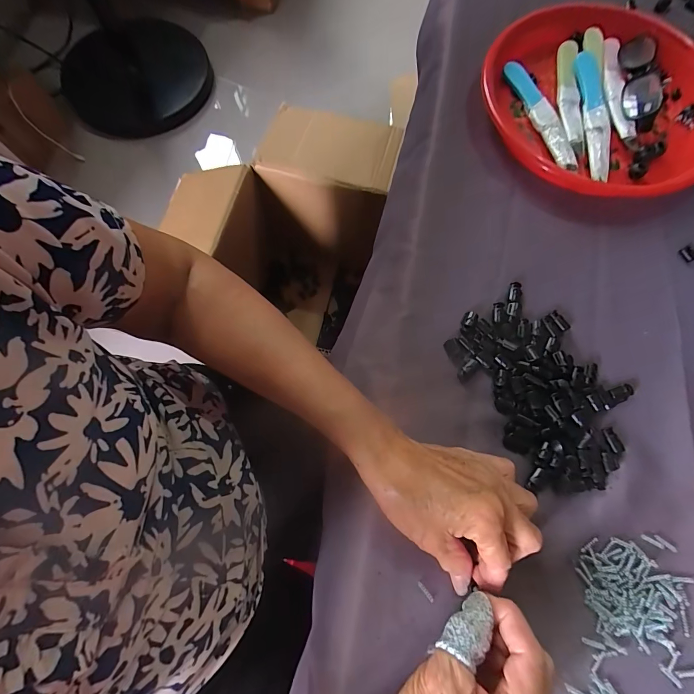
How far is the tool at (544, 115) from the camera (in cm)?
37.9
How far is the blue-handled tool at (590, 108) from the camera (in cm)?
38.0
